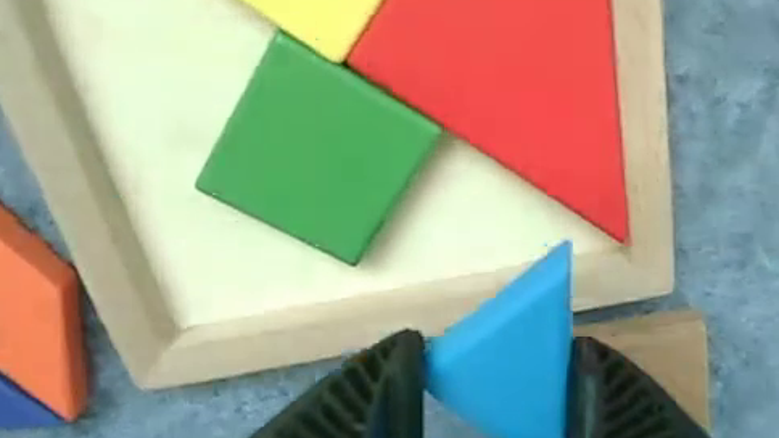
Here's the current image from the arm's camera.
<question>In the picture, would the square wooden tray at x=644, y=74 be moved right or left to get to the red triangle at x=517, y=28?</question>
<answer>left</answer>
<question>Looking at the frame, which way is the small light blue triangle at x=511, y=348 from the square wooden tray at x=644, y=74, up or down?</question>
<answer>down</answer>
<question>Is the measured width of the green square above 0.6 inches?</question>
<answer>Yes</answer>
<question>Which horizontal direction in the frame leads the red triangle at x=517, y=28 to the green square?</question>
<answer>left</answer>
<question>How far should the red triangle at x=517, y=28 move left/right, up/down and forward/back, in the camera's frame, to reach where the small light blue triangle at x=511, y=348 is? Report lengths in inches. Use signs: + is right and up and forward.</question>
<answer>(-0.1, -2.2, -0.4)</answer>
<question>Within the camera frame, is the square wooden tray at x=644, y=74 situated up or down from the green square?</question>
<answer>up</answer>
